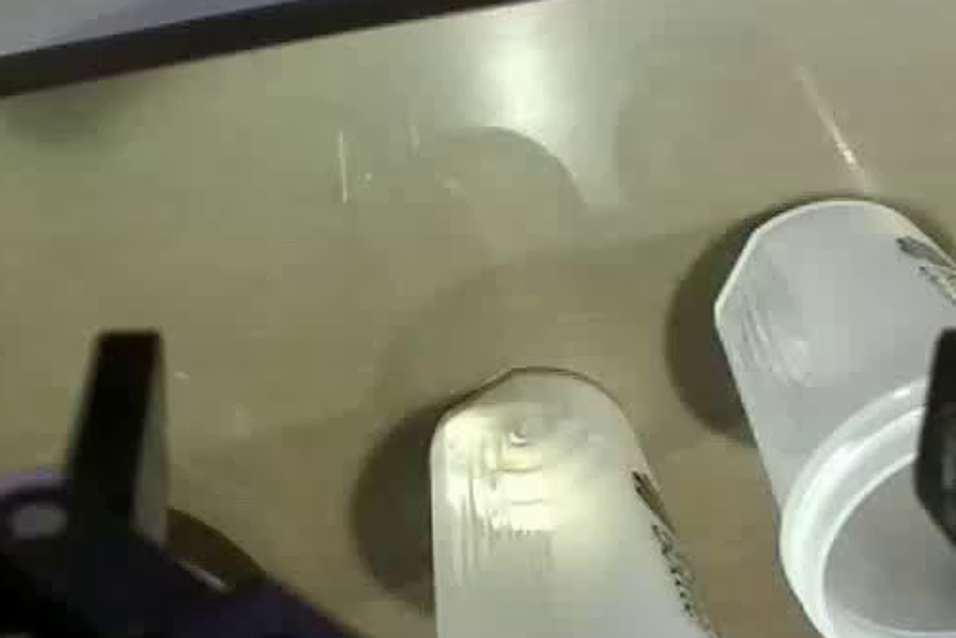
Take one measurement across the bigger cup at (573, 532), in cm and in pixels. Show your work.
True span ≈ 7.2 cm
Endpoints: (431, 538), (672, 528)
Apparent span = √((672 - 431)² + (538 - 528)²) = 241 px
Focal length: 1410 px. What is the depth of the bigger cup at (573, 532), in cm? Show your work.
Distance from the camera = focal length × true span / apparent span = 1410 × 7.2 / 241 = 42.1 cm
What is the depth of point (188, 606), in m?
0.098
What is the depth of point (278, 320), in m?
0.466
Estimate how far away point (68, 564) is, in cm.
11.0
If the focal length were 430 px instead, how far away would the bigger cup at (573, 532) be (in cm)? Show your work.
Distance from the camera = focal length × true span / apparent span = 430 × 7.2 / 241 = 12.8 cm
